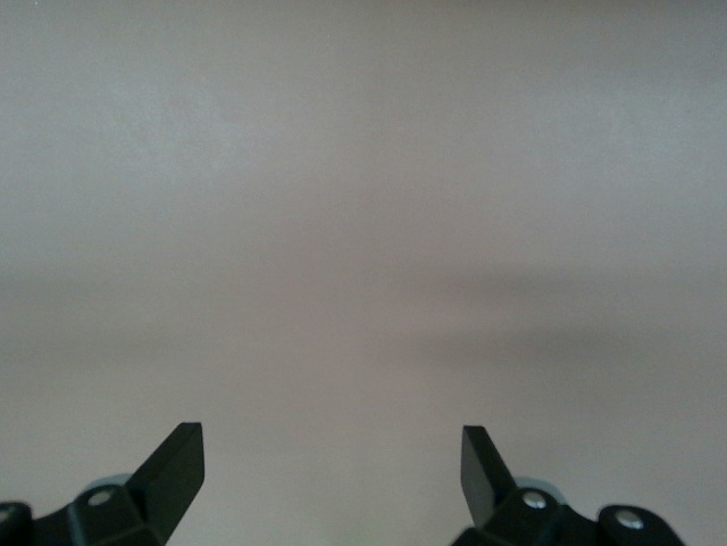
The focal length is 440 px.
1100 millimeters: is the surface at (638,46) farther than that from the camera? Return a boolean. false
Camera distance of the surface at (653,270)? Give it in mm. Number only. 560
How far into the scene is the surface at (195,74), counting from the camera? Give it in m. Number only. 0.51
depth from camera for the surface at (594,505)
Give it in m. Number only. 0.62
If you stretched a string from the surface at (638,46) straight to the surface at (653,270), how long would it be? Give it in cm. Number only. 27
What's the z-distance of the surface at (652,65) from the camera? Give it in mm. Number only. 512
